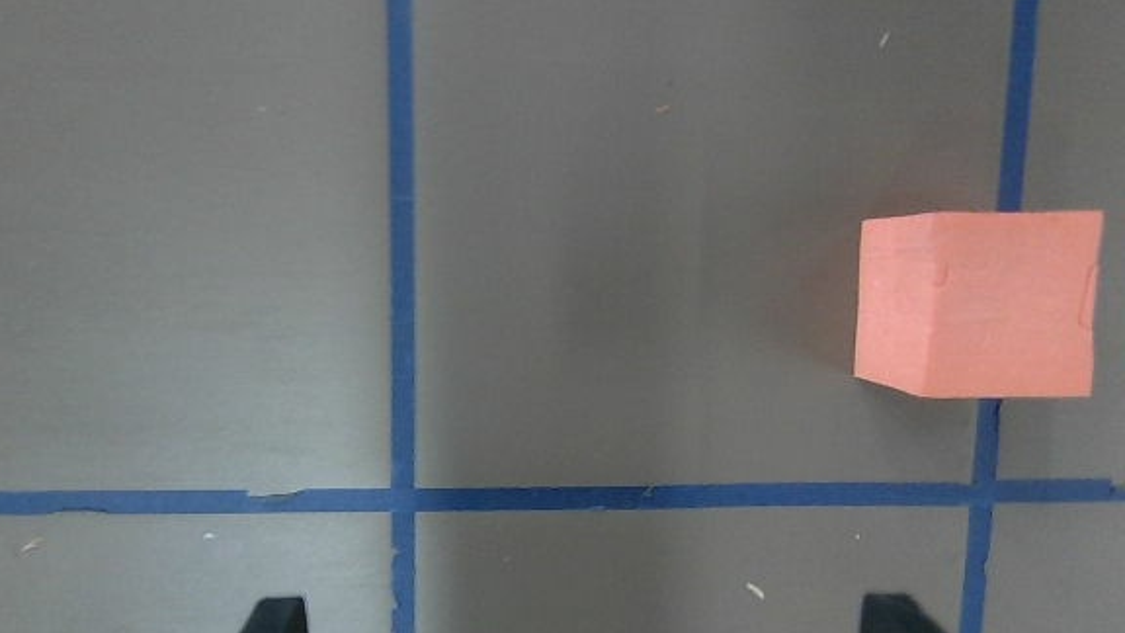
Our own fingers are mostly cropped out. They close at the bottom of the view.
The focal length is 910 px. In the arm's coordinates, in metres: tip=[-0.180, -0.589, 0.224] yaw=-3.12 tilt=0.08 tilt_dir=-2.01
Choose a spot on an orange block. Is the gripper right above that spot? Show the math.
Orange block: pixel (975, 299)
Spot straight below the gripper: (538, 421)
Offset right in the picture ~ 0.146 m
Offset up in the picture ~ 0.049 m
Picture right, in the arm's axes = (cos(yaw), sin(yaw)) = (cos(-3.12), sin(-3.12)) = (-1.000, -0.022)
Picture up, in the arm's axes = (-sin(yaw), cos(yaw)) = (0.022, -1.000)
Move = offset right * picture right + offset up * picture up = 0.146 * (-1.000, -0.022) + 0.049 * (0.022, -1.000) = (-0.145, -0.052) m
Target = tip + move = (-0.180, -0.589) + (-0.145, -0.052) = (-0.325, -0.641) m
Length of the move = sqrt((-0.145)**2 + (-0.052)**2) = 0.154 m
Lined up (within 0.02 m)? 0.154 >= 0.02, so no
